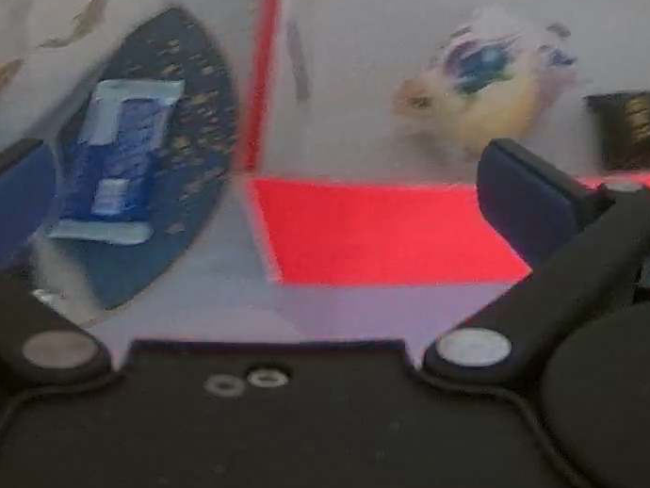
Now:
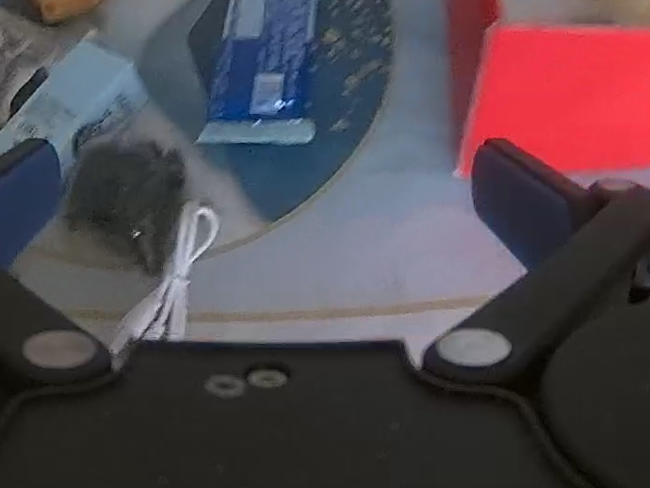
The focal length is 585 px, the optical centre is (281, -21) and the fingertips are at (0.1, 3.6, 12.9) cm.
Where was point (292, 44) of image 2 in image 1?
[138, 152]
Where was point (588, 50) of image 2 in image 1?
[341, 201]
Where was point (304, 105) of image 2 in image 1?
[145, 207]
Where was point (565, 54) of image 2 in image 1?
[318, 204]
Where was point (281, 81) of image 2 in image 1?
[124, 185]
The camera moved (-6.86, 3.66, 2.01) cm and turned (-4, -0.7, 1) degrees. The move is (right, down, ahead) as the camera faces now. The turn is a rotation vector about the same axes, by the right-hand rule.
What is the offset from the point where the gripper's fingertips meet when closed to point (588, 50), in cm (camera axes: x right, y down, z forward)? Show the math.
Same point in image 1: (341, 201)
Lens distortion: too large to triangulate
Depth by eye: about 14.8 cm
Right of the camera: about 8.7 cm
Down from the camera: about 2.0 cm
Offset = (right, down, depth) - fingertips = (8.7, 2.0, 14.8) - (0.1, 3.6, 12.9) = (8.6, -1.6, 1.9) cm
Would the fingertips close on that exact spot? no
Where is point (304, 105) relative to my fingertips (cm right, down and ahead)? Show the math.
Same point in image 1: (145, 207)
Lens distortion: too large to triangulate
Depth by eye: about 23.7 cm
Right of the camera = (x - centre x) * depth / focal length = (304 - 281) * 23.7 / 585 = 0.9 cm
Down from the camera = (y - centre y) * depth / focal length = (105 - (-21)) * 23.7 / 585 = 5.1 cm
Offset = (right, down, depth) - fingertips = (0.9, 5.1, 23.7) - (0.1, 3.6, 12.9) = (0.8, 1.5, 10.8) cm
Would the fingertips close on that exact spot? no
